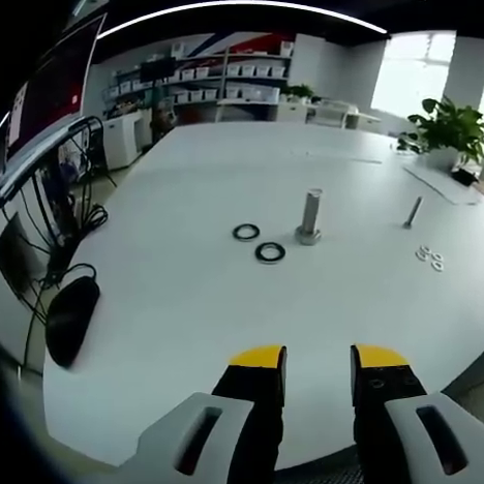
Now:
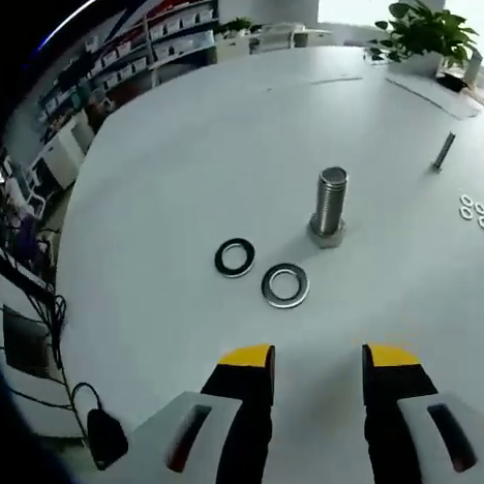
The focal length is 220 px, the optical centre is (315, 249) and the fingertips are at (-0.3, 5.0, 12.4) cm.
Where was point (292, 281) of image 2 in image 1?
[276, 252]
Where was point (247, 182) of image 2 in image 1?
[269, 201]
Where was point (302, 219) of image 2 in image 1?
[295, 225]
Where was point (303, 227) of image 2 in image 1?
[294, 229]
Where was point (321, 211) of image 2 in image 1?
[304, 217]
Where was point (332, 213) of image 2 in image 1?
[310, 217]
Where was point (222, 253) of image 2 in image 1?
[239, 229]
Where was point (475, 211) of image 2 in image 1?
[431, 257]
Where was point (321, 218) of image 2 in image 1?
[304, 222]
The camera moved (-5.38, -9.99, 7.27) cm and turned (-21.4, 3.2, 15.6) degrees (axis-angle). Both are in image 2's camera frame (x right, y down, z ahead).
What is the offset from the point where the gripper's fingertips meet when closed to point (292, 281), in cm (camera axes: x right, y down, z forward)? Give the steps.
In image 1: (276, 252)
Lens distortion: small
With the camera's turn undone = (276, 252) rotated by (21.4, -3.2, -15.6) degrees = (251, 180)
Shift in y = 180 - 281 = -101 px
Pixels from centre = 180 - 249 = -69 px
Depth = (focal length * move down - pixels from centre * move ahead) / shift = (220 * (-9.99) - (-69) * 7.27) / (-101) = (-2197.8 - (-501.63)) / (-101) = -1696.17 / (-101) = 16.8 cm
Right of the camera = (x - centre x) * depth / focal length = (292 - 315) * 16.8 / 220 = -1.8 cm
Down from the camera = (y - centre y) * depth / focal length = (281 - 249) * 16.8 / 220 = 2.4 cm
Offset = (right, down, depth) - fingertips = (-1.8, 2.4, 16.8) - (-0.3, 5.0, 12.4) = (-1.5, -2.6, 4.4) cm
Between the fingers? no
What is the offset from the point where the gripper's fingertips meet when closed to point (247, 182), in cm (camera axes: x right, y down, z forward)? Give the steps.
In image 1: (269, 201)
Lens distortion: small
With the camera's turn undone = (269, 201) rotated by (21.4, -3.2, -15.6) degrees = (222, 122)
Shift in y = 122 - 182 = -60 px
Pixels from centre = 122 - 249 = -127 px
Depth = (focal length * move down - pixels from centre * move ahead) / shift = (220 * (-9.99) - (-127) * 7.27) / (-60) = (-2197.8 - (-923.29)) / (-60) = -1274.51 / (-60) = 21.2 cm
Right of the camera ≈ -7.0 cm
Down from the camera ≈ -7.0 cm
Offset = (right, down, depth) - fingertips = (-7.0, -7.0, 21.2) - (-0.3, 5.0, 12.4) = (-6.7, -12.0, 8.8) cm
Between the fingers? no
